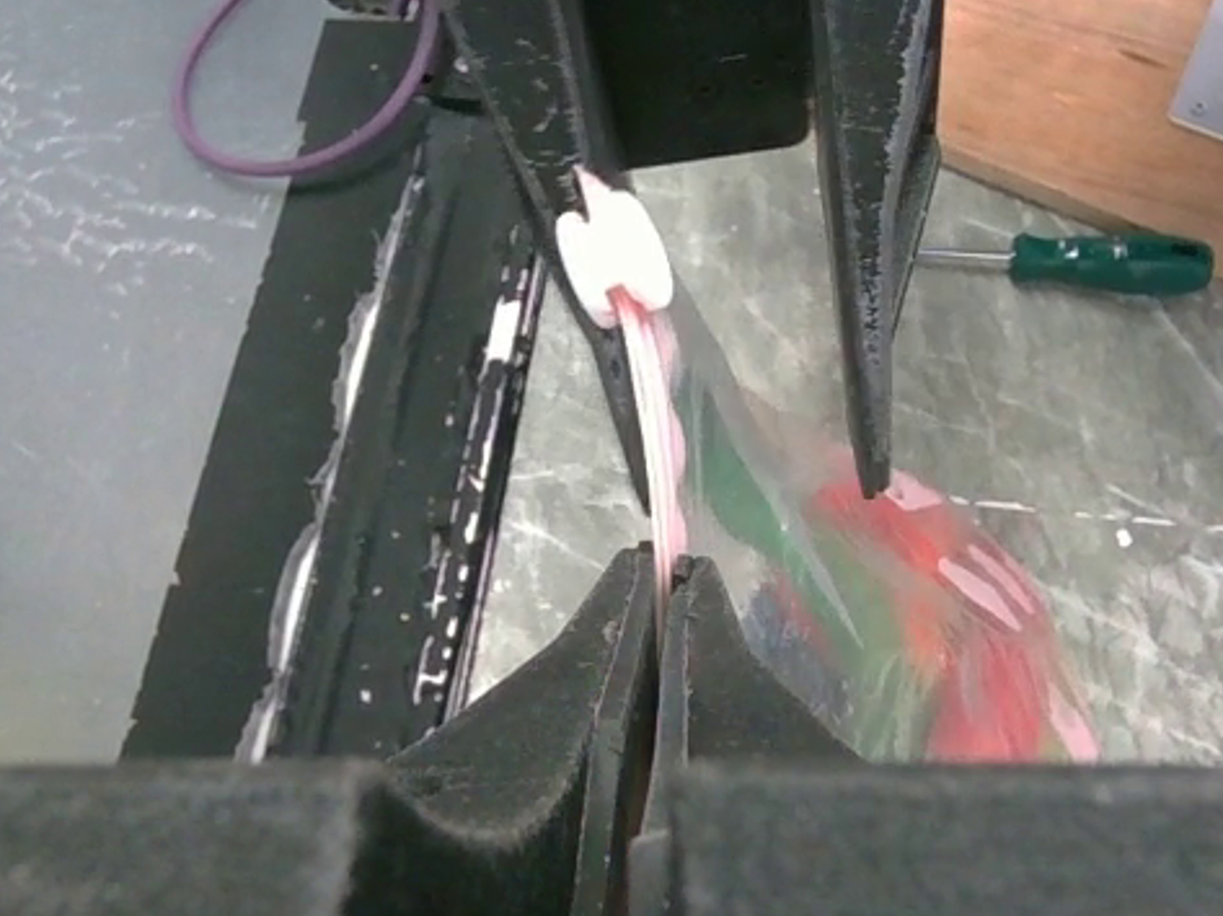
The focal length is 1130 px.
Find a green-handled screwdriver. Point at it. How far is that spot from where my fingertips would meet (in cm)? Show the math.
Where the fingertips would meet: at (664, 584), depth: about 14.9 cm
Green-handled screwdriver: at (1141, 265), depth: about 48.9 cm
Forward = object depth - fingertip depth = 48.9 - 14.9 = 34.0 cm
Right of the fingertips: about 19.5 cm
Down from the fingertips: about -9.6 cm
Distance = sqrt(forward^2 + right^2 + down^2) = sqrt(34.0^2 + 19.5^2 + (-9.6)^2) = 40.4 cm
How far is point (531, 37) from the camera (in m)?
0.164
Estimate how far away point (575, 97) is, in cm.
16.7
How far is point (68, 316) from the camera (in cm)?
49.3
